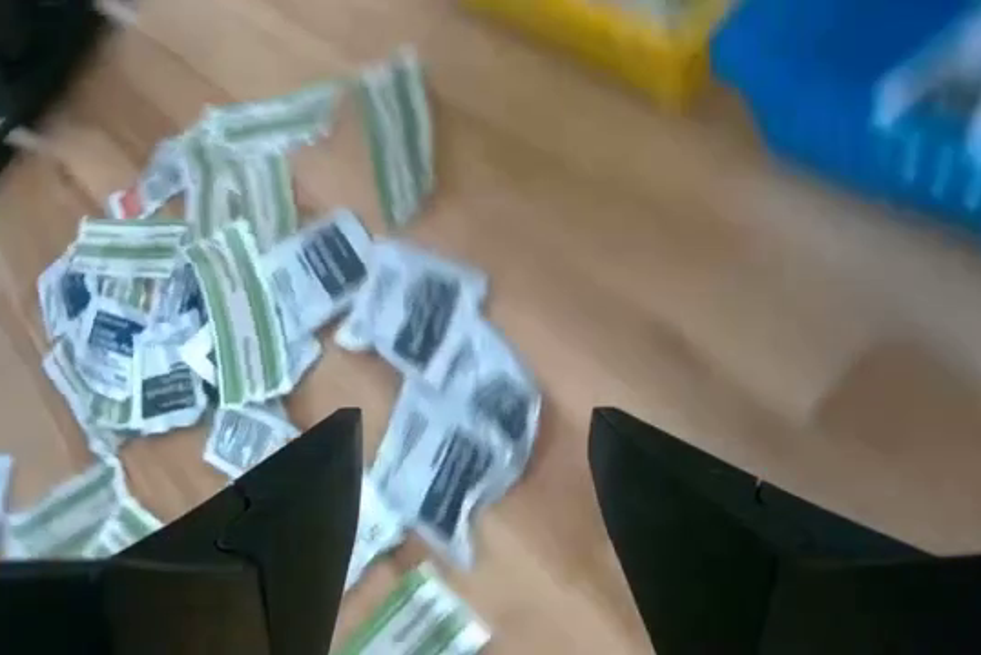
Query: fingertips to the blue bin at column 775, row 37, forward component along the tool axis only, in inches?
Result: I'd say 3.0 in.
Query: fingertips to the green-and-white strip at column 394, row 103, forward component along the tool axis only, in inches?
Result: I'd say 7.5 in.
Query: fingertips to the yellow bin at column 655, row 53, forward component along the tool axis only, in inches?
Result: I'd say 3.6 in.
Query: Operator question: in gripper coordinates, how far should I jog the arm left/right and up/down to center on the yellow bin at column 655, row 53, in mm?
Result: It's 55 mm right and 70 mm up.
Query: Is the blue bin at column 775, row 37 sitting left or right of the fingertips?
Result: Right!
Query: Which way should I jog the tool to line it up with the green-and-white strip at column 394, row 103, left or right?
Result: Looks like left.
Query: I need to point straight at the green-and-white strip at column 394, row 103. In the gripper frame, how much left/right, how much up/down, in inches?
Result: Shift 1.0 in left and 2.3 in up.
